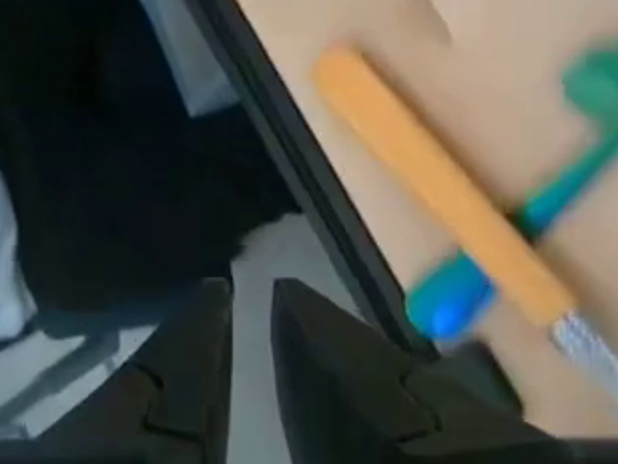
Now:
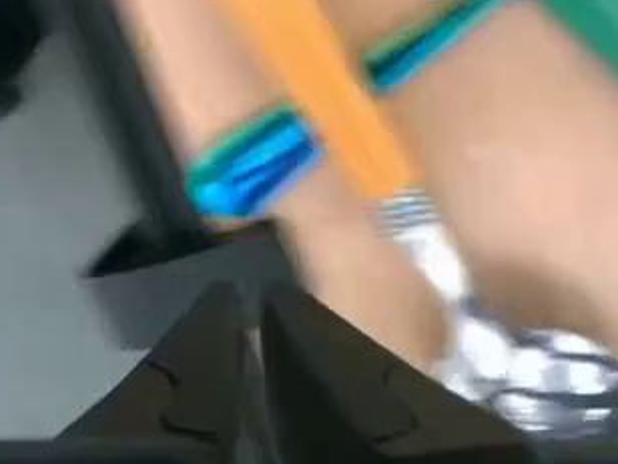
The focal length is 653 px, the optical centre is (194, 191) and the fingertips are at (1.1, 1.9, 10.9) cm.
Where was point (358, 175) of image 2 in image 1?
[524, 305]
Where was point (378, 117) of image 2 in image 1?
[531, 257]
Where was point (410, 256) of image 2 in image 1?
[594, 376]
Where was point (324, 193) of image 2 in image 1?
[513, 320]
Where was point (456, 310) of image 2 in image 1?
out of view
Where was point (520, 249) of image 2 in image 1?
out of view
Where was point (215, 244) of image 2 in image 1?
[433, 360]
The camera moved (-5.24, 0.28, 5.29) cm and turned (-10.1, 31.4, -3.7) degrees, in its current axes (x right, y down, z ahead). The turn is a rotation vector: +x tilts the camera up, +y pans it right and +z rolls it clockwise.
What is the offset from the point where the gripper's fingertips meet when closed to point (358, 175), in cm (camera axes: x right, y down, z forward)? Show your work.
Match in image 1: (524, 305)
Lens distortion: small
Without the rotation = (524, 305) rotated by (10.1, -31.4, 3.7) degrees = (136, 188)
Parallax in x = 136 - 358 = -222 px
Pixels from centre = 136 - 194 = -58 px
Depth = (focal length × move right - pixels from centre × move ahead) / parallax = (653 × (-5.24) - (-58) × 5.29) / (-222) = (-3421.72 - (-306.82)) / (-222) = -3114.9 / (-222) = 14.0 cm
Right of the camera = (x - centre x) × depth / focal length = (358 - 194) × 14.0 / 653 = 3.5 cm
Down from the camera = (y - centre y) × depth / focal length = (175 - 191) × 14.0 / 653 = -0.3 cm
From the fingertips = (right, down, depth) - fingertips = (3.5, -0.3, 14.0) - (1.1, 1.9, 10.9) = (2.4, -2.2, 3.1) cm
If I closed now, would that point be between the fingertips? no
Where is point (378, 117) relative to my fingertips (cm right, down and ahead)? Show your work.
Match in image 1: (531, 257)
Lens distortion: small
Without the rotation = (531, 257) rotated by (10.1, -31.4, 3.7) degrees = (145, 146)
Parallax in x = 145 - 378 = -233 px
Pixels from centre = 145 - 194 = -49 px
Depth = (focal length × move right - pixels from centre × move ahead) / parallax = (653 × (-5.24) - (-49) × 5.29) / (-233) = (-3421.72 - (-259.21)) / (-233) = -3162.51 / (-233) = 13.6 cm
Right of the camera = (x - centre x) × depth / focal length = (378 - 194) × 13.6 / 653 = 3.8 cm
Down from the camera = (y - centre y) × depth / focal length = (117 - 191) × 13.6 / 653 = -1.5 cm
From the fingertips = (right, down, depth) - fingertips = (3.8, -1.5, 13.6) - (1.1, 1.9, 10.9) = (2.7, -3.4, 2.7) cm
If I closed now, would that point be between the fingertips? no
